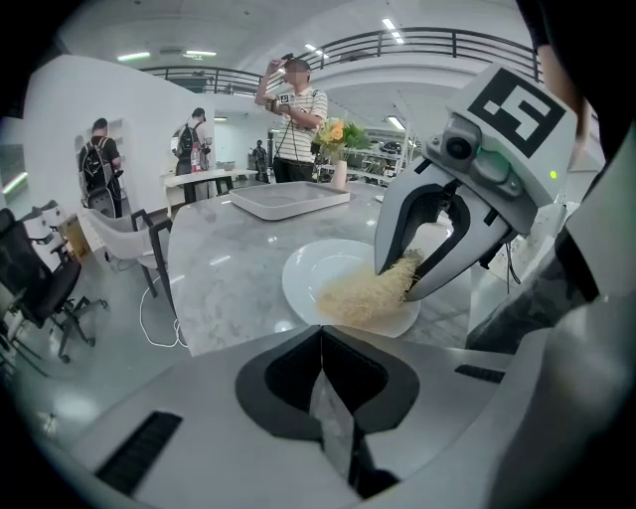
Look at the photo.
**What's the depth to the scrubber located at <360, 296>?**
It's roughly 10.6 cm from the lens.

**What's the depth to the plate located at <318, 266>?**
It's roughly 17.9 cm from the lens.

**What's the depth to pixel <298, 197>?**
It's roughly 42.8 cm from the lens.

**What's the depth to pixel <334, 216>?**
It's roughly 34.4 cm from the lens.

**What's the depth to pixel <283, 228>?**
It's roughly 26.5 cm from the lens.

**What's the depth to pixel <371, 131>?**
It's roughly 215.9 cm from the lens.

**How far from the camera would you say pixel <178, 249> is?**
18.0 cm, roughly.

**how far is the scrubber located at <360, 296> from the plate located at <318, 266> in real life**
The distance is about 8.1 cm.

